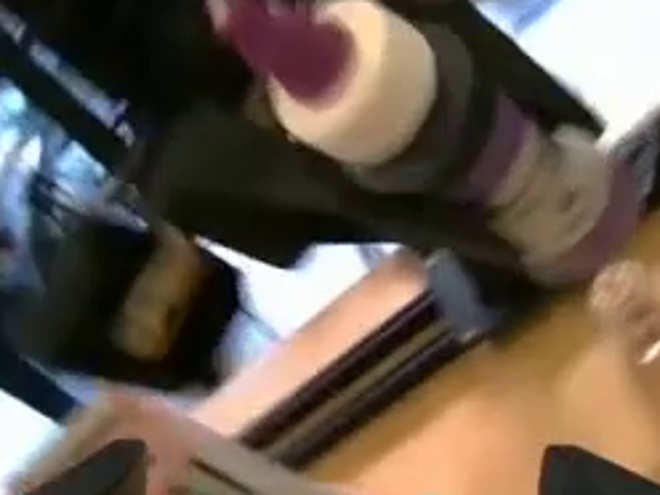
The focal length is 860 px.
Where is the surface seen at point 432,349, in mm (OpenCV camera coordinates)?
(84, 86, 723)

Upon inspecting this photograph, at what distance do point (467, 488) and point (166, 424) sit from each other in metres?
0.23

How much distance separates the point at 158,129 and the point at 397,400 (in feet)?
1.83

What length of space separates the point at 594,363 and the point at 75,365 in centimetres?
48.6

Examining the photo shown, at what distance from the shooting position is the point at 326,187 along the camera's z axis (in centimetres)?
18.3

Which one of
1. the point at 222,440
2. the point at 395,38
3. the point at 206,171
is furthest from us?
the point at 222,440

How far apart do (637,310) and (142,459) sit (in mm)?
524

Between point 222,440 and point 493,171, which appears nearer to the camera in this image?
point 493,171

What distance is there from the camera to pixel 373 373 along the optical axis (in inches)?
29.80

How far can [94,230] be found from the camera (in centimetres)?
21.2

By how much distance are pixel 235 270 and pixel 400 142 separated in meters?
0.10

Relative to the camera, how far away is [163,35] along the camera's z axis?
8.32 inches

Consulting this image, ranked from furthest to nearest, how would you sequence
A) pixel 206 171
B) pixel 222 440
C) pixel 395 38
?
pixel 222 440, pixel 206 171, pixel 395 38

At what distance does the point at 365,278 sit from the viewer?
2.809ft

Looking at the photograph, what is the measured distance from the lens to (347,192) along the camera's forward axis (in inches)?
7.11

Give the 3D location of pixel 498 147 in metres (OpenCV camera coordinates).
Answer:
(0.031, -0.018, 0.165)

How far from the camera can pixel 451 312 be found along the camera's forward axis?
0.72 metres

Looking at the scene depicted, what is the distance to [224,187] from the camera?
19.2 cm

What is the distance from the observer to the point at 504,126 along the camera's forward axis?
6.50 inches

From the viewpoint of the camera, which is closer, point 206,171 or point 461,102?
point 461,102

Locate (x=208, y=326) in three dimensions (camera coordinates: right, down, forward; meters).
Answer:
(-0.034, 0.022, 0.240)

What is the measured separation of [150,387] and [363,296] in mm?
607

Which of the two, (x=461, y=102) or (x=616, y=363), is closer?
(x=461, y=102)
